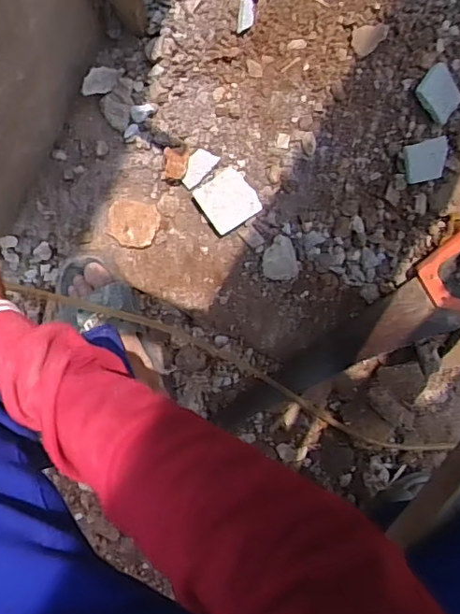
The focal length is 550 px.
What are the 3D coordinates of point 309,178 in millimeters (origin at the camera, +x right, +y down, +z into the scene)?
(110, -177, 749)

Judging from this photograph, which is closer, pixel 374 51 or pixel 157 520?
pixel 157 520

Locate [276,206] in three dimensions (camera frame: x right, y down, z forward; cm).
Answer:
(6.5, -14.1, 76.7)

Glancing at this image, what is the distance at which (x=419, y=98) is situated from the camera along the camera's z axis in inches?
26.95

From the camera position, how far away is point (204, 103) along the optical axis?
0.737 meters

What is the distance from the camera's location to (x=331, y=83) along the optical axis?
0.698 m

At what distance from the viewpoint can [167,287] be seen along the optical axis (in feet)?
2.641

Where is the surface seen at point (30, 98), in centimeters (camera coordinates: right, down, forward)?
(-21.8, -22.8, 60.5)

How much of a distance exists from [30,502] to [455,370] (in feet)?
2.110

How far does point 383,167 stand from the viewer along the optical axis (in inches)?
28.75

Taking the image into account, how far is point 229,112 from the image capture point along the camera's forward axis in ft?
2.422

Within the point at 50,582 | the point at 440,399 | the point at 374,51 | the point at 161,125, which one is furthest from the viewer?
the point at 440,399

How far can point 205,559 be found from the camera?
0.310 m

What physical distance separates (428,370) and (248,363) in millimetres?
266

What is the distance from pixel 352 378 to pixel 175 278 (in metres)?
0.308

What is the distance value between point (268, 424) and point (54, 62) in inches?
22.32

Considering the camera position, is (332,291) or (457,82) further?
(332,291)

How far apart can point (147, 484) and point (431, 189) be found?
1.908ft

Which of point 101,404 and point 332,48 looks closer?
point 101,404

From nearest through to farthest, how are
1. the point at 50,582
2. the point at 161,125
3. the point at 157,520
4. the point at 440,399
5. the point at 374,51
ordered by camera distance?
the point at 157,520 → the point at 50,582 → the point at 374,51 → the point at 161,125 → the point at 440,399

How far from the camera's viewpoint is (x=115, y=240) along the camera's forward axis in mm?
773

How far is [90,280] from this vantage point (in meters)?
0.775

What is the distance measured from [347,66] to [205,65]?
183 millimetres
